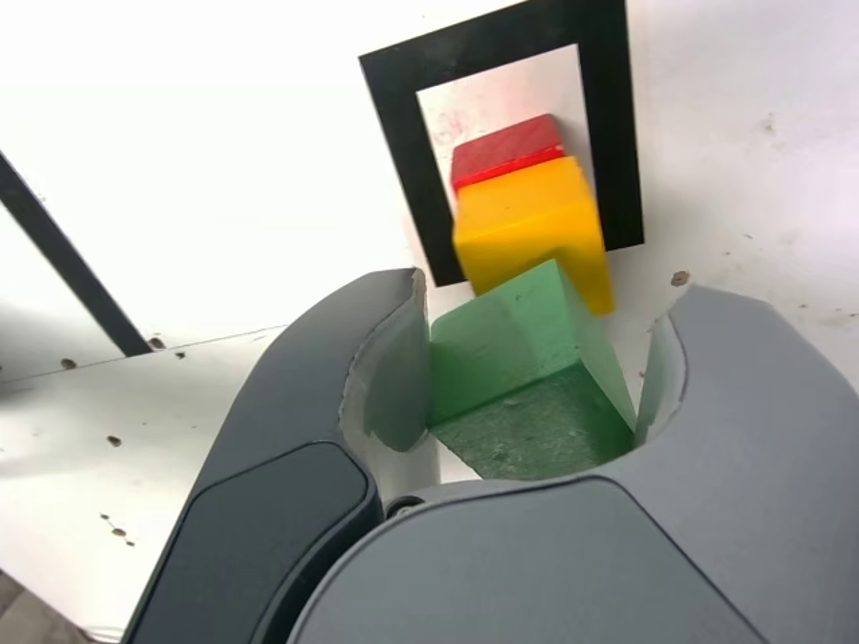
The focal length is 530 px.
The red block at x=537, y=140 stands 1.6 inches high.
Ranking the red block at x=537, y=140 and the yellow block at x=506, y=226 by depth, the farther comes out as the red block.
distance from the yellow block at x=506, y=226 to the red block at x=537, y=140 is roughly 2.1 inches
